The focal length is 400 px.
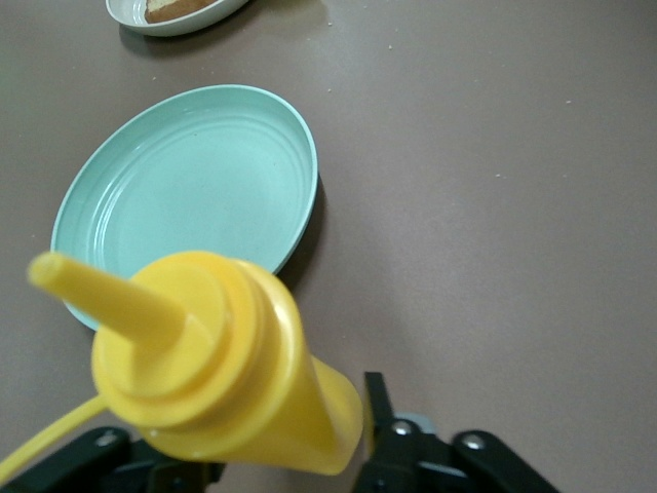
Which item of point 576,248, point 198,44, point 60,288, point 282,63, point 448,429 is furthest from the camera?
point 198,44

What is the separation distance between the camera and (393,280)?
23.2 centimetres

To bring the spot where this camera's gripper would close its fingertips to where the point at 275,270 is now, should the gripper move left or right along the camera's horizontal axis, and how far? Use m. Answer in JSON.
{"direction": "left", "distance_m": 0.021}

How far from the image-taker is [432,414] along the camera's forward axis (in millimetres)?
196

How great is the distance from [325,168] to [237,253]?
8.5 centimetres

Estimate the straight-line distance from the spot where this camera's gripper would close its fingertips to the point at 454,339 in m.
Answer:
0.089

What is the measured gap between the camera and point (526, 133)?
0.253 metres

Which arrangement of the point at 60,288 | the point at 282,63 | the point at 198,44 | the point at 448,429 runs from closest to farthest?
the point at 60,288
the point at 448,429
the point at 282,63
the point at 198,44

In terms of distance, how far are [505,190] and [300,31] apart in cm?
24.0

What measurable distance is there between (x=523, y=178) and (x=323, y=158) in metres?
0.132

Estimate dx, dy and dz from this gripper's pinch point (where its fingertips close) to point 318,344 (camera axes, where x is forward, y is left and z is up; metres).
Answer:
(0.062, -0.004, 0.005)

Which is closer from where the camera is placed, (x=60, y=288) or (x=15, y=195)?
(x=60, y=288)

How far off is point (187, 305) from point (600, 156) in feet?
0.823

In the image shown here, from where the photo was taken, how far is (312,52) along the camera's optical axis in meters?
0.340

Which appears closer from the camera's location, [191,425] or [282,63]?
[191,425]

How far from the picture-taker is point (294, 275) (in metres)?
0.249

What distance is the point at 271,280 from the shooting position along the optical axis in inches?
4.10

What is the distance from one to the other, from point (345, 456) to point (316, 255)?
119 mm

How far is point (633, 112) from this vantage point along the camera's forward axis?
0.240 metres

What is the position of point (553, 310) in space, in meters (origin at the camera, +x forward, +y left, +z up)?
(0.203, -0.115, -0.032)

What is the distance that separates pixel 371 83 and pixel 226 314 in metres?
0.271

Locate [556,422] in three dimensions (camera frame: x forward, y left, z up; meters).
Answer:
(0.182, -0.104, -0.081)

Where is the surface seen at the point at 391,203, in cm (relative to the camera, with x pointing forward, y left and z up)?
(25.5, -3.9, 2.8)

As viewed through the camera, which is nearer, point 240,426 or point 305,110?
point 240,426

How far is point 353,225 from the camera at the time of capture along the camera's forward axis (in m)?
0.255

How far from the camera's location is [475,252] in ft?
0.744

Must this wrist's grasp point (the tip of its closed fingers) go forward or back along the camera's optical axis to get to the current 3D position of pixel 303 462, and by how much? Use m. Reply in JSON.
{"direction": "back", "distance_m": 0.039}
